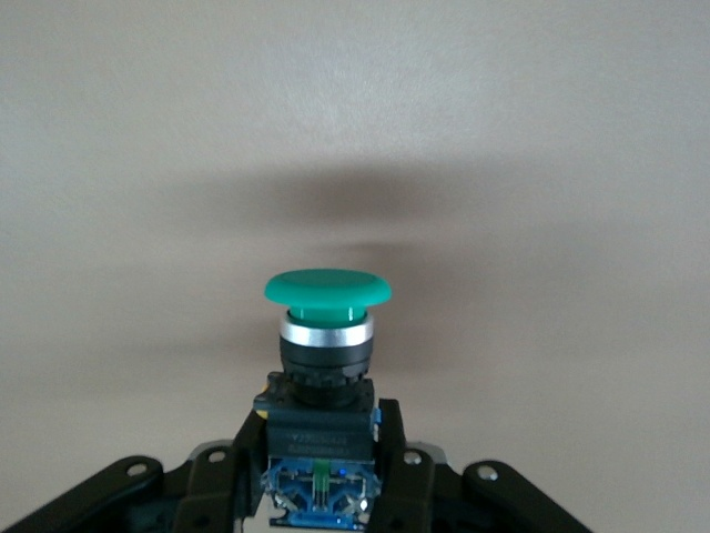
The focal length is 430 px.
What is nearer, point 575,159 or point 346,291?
point 346,291

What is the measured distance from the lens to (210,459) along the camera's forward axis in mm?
116

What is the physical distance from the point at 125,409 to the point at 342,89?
0.24 m

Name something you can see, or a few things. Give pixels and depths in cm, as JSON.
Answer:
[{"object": "button", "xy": [325, 292], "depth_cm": 13.2}]

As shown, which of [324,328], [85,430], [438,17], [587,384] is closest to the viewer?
[324,328]

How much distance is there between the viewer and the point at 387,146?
0.23m

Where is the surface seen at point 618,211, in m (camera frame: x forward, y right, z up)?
(0.231, 0.141, 0.031)

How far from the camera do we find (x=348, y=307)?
0.434ft

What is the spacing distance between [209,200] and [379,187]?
94 mm

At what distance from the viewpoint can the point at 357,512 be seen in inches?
5.27

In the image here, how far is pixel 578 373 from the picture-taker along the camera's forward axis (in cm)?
25.9

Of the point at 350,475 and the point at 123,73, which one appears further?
the point at 123,73

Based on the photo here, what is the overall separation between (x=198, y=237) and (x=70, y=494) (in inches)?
6.30

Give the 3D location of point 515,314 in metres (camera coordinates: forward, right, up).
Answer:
(0.249, 0.092, -0.027)

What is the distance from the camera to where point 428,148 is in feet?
0.74

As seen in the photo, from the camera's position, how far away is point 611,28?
207 mm

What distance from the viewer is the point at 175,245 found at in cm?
24.4

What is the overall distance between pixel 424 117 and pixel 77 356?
0.25 metres
